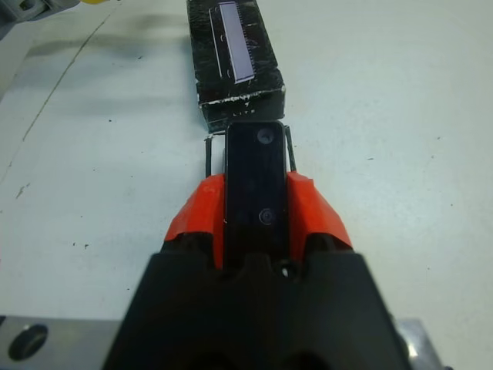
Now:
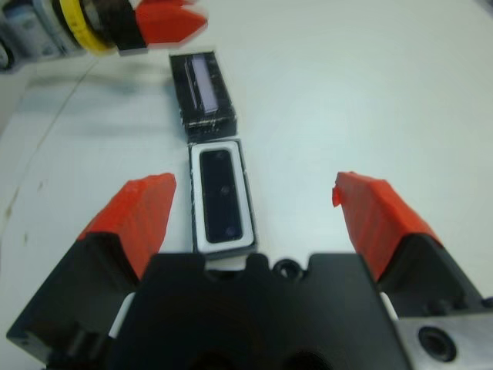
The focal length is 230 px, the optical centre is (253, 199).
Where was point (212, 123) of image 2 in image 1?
[246, 101]
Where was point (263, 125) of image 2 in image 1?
[324, 101]
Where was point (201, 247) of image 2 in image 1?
hidden
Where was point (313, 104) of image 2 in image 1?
[407, 66]
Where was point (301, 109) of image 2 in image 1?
[386, 74]
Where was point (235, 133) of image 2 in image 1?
[280, 116]
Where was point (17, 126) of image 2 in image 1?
[7, 107]
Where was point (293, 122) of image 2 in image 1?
[373, 97]
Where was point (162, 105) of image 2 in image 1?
[180, 74]
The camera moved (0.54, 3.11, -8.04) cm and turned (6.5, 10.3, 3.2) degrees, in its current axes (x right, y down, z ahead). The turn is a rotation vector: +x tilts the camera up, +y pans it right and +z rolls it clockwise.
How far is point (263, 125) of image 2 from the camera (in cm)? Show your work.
Same point in image 1: (324, 101)
Lens distortion: small
Corrected for the turn = (324, 101) rotated by (-6.5, -10.3, -3.2) degrees = (274, 131)
Disparity in x = 274 − 263 = 11 px
Pixels from centre = 274 − 253 = 21 px
Depth = (focal length × move right − pixels from centre × move ahead) / disparity = (230 × 0.54 − 21 × (-8.04)) / 11 = (124.2 − (-168.84)) / 11 = 293.04 / 11 = 26.6 cm
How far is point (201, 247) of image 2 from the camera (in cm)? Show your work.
Same point in image 1: hidden, so can't triangulate
Depth ≈ 17.2 cm
